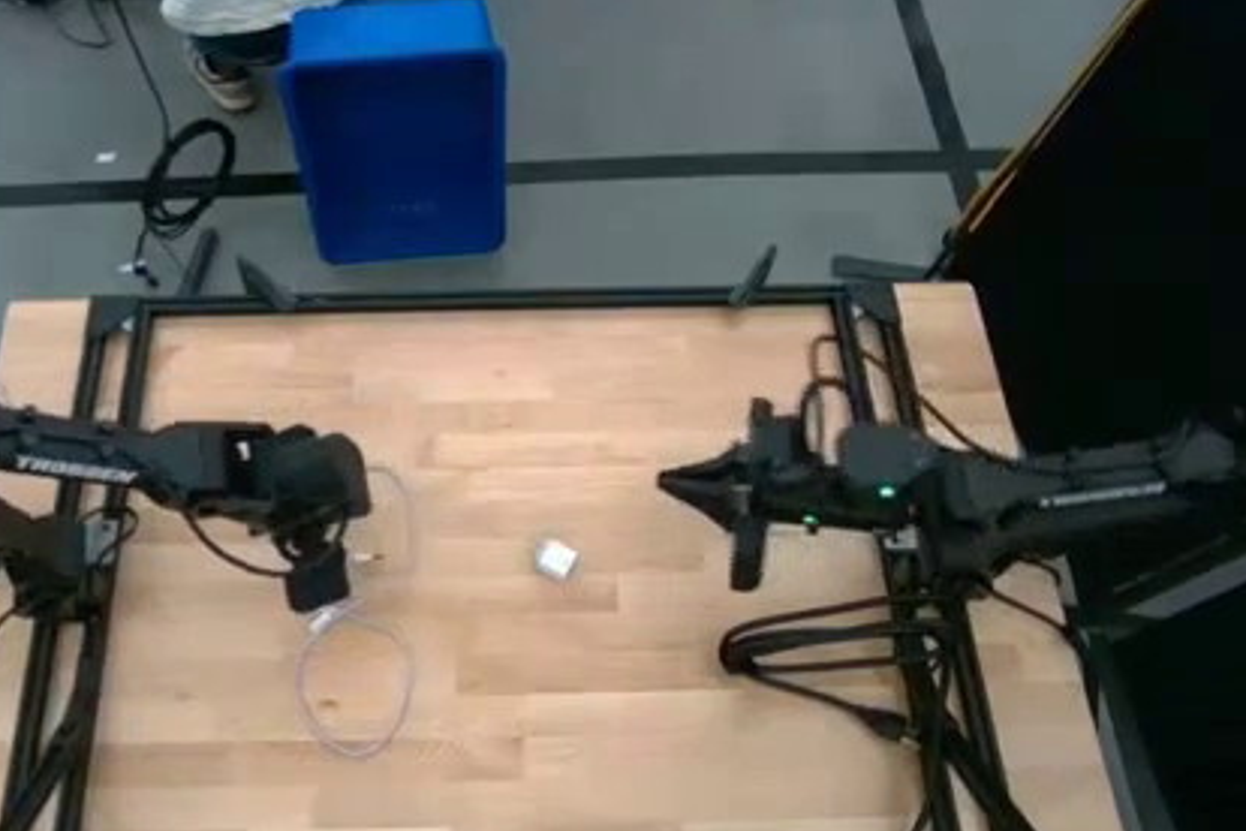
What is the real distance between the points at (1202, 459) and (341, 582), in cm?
73.1
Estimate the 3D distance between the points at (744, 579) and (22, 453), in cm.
58.5
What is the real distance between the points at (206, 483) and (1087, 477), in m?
0.72
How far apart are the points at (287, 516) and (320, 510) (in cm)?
3.4
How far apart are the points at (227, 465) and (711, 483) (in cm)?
42.5
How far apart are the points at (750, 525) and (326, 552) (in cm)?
40.7
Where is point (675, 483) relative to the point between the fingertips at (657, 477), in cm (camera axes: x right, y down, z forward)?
1.4, 0.5, -1.6
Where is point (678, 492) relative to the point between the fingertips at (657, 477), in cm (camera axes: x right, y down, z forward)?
1.8, 1.4, -0.7
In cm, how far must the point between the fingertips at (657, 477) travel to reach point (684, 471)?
2.6
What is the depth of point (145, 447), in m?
0.77
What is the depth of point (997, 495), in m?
0.79
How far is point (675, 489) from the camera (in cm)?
88.7
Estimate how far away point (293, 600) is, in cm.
92.9
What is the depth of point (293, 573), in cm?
93.7
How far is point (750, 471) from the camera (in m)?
0.88
